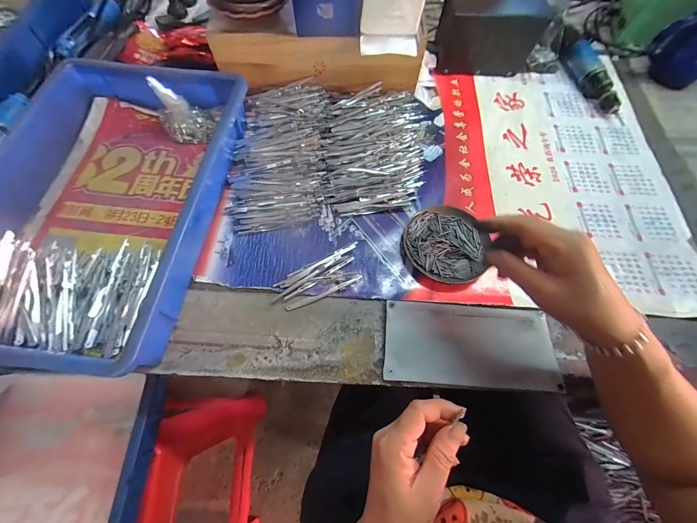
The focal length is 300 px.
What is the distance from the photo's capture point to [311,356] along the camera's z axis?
353 millimetres

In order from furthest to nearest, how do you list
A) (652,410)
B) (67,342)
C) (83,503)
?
(83,503)
(67,342)
(652,410)

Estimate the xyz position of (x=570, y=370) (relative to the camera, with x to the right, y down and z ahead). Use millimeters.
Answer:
(261, 128, 349)

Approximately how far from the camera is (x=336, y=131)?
478 mm

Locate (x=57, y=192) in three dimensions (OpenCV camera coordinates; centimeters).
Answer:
(-43.5, -10.3, 44.3)

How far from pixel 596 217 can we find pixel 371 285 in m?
0.359

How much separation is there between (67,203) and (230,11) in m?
0.371

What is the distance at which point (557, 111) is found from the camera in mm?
553

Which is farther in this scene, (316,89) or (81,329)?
(316,89)

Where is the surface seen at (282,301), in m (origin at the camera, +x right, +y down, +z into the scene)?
(-0.084, 0.051, 0.381)

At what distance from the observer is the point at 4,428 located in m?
0.455

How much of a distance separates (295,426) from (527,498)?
737 millimetres

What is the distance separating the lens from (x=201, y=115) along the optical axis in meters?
0.484

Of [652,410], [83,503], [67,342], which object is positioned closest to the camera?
[652,410]

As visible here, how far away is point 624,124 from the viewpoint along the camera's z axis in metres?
0.532

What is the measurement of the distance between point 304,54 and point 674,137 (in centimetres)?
66.4

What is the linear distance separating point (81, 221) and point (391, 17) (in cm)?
53.6

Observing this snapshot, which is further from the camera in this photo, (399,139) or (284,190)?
(399,139)

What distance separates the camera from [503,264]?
273 mm

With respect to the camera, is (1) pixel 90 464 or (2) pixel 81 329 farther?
(1) pixel 90 464

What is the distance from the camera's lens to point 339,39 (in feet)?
1.494

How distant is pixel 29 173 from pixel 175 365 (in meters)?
0.362

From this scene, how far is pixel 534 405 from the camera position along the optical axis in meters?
0.391
